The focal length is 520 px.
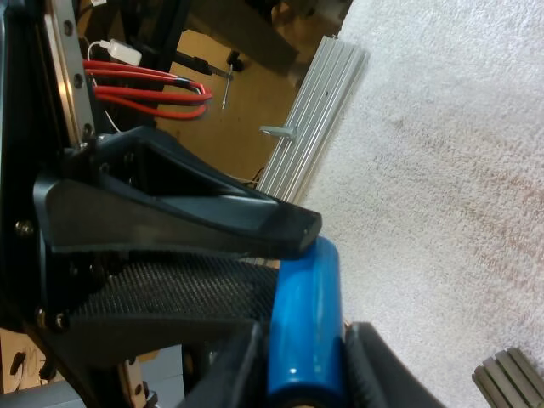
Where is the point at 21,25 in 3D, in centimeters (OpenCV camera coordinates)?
(-7.4, -5.4, 14.9)

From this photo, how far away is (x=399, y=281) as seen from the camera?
0.48 m

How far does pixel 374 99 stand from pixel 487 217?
0.655ft

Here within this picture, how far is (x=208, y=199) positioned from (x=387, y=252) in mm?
360

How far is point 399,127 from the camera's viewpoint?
1.727ft

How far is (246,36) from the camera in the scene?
5.983 ft

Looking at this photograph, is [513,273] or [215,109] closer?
[513,273]

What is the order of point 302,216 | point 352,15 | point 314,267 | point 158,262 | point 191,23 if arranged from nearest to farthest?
point 314,267
point 302,216
point 158,262
point 352,15
point 191,23

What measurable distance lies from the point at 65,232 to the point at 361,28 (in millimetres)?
534

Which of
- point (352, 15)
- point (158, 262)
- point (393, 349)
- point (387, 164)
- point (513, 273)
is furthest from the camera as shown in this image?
point (352, 15)

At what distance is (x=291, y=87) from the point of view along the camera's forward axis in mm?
1983

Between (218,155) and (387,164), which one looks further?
(218,155)

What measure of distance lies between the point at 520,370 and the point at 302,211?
0.879ft

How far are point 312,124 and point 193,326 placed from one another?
0.49m

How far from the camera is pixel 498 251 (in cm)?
41.2

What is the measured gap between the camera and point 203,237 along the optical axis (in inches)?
5.99

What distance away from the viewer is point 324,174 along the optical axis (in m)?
0.61

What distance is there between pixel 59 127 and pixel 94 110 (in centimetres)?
1.6

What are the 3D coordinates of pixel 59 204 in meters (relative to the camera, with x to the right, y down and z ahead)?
(-0.062, -0.002, 0.147)

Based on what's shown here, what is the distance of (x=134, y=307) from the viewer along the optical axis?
0.544ft

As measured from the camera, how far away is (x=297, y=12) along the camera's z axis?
6.708 feet

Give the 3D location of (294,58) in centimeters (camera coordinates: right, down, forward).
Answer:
(6.0, -58.3, 195.8)

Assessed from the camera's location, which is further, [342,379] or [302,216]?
[302,216]
